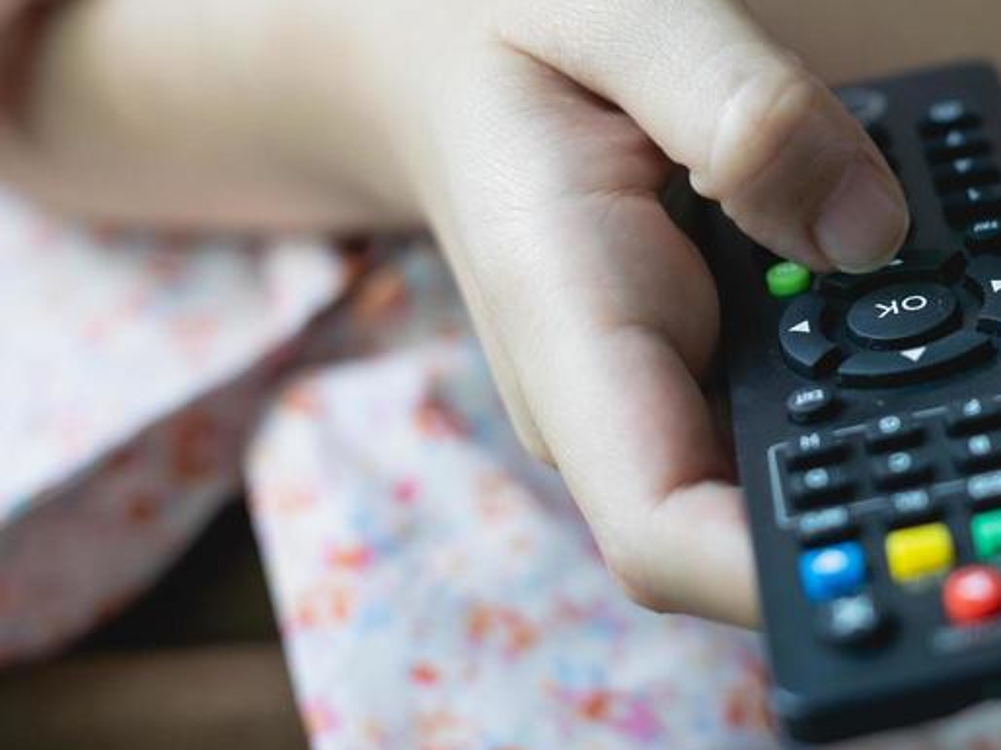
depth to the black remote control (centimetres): 44.0
